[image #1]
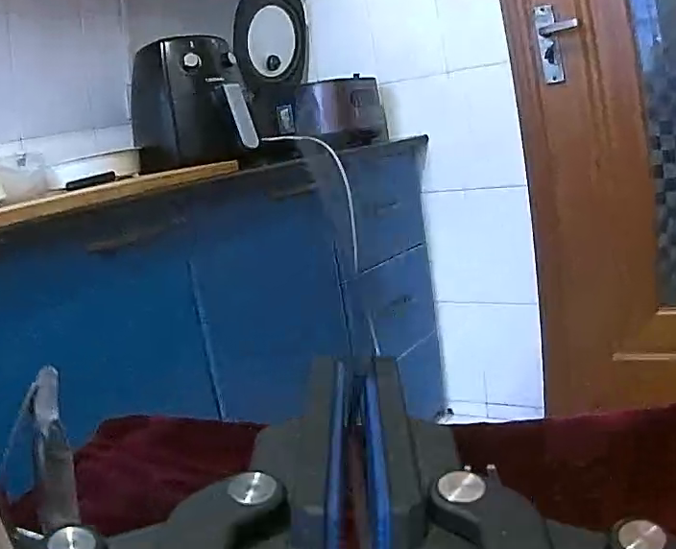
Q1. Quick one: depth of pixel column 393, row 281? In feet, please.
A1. ~4.6 ft.

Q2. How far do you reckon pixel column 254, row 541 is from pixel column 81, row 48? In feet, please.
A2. ~4.6 ft.

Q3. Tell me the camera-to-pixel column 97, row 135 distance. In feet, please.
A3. ~4.2 ft.

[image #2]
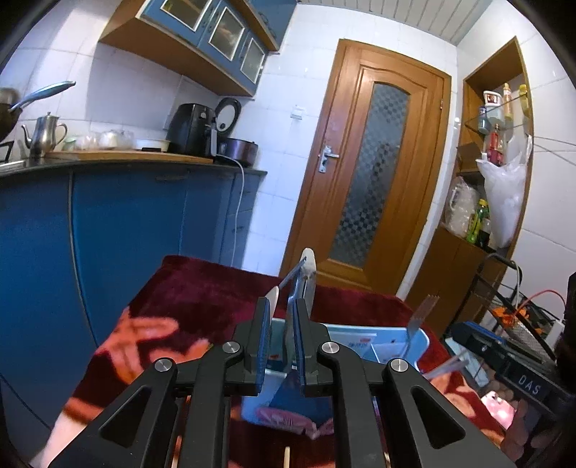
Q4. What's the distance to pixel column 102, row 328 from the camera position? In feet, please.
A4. ~1.6 ft.

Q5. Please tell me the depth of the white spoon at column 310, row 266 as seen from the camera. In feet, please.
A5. ~0.6 ft.

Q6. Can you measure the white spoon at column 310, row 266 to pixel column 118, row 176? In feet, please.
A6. ~1.8 ft.

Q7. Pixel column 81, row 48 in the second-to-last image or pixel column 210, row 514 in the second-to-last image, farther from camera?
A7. Pixel column 81, row 48 in the second-to-last image.

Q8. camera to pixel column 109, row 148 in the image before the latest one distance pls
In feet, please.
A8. ~4.3 ft.

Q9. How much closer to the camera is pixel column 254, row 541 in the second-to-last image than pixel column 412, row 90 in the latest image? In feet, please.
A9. 3.1 ft.

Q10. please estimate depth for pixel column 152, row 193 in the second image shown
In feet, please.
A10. ~2.0 ft.

